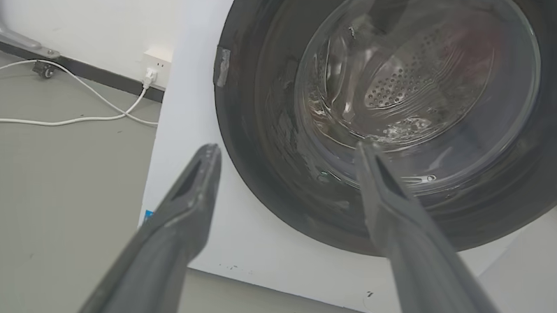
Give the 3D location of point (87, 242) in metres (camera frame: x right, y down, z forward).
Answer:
(-0.379, 0.172, 0.713)

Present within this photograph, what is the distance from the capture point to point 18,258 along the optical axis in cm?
64.6

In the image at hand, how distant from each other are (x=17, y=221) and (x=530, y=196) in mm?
905

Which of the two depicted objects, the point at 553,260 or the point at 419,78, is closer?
the point at 419,78

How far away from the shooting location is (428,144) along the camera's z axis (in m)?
0.524

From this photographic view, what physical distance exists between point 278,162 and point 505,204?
1.096ft

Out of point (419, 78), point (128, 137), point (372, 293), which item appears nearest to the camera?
point (419, 78)

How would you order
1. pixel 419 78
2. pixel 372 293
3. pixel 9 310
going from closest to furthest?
pixel 419 78 < pixel 9 310 < pixel 372 293

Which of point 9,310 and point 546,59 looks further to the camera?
point 9,310

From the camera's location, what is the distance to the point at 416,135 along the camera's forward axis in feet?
1.718

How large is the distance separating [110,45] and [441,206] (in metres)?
1.078

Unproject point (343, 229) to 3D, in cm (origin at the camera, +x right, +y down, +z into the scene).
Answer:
(10.3, 11.4, 54.5)

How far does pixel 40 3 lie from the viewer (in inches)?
41.06

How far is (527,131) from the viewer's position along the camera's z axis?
43.5cm

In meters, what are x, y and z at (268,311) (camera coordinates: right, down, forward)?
(-0.020, 0.310, 0.711)

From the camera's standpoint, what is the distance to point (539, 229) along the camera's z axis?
1278 mm

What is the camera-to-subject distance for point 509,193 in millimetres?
473

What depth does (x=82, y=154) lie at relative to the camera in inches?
35.64

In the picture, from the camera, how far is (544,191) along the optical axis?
453 mm

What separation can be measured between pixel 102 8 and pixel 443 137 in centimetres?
103.6

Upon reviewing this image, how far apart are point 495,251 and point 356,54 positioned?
1.470 ft

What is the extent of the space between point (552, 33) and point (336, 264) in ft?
1.626

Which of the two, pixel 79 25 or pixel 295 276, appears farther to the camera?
pixel 79 25
